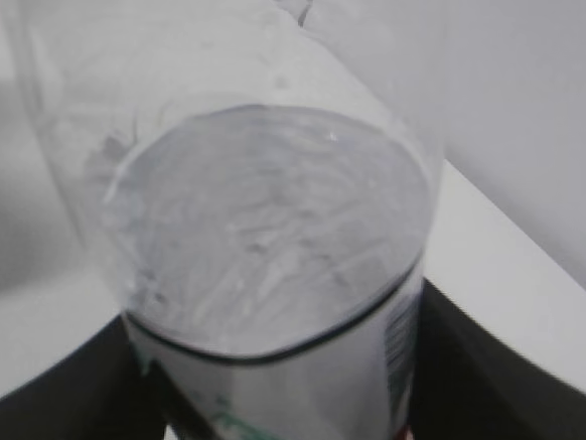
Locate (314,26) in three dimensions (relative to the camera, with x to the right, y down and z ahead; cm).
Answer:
(2.1, -19.1, 48.1)

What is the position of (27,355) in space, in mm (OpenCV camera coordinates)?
(-101, 52, 193)

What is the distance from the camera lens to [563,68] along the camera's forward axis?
352 mm

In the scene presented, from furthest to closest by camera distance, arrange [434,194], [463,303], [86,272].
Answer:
[434,194], [463,303], [86,272]

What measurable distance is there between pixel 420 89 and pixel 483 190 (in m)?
0.103

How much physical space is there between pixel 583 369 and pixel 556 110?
0.180 metres

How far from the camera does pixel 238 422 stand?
7.7 centimetres

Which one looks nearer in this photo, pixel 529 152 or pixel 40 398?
pixel 40 398

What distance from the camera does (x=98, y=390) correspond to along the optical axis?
0.074m

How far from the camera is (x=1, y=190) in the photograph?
0.783 ft

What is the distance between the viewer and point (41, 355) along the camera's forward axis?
195 millimetres

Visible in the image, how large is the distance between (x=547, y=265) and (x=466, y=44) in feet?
0.601

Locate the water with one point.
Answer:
[270,225]

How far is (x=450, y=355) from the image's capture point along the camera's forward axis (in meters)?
0.083

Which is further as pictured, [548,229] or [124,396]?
[548,229]

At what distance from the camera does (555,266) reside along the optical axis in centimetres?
37.9

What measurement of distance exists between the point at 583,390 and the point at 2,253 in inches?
12.58

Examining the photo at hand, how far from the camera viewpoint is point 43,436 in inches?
2.44
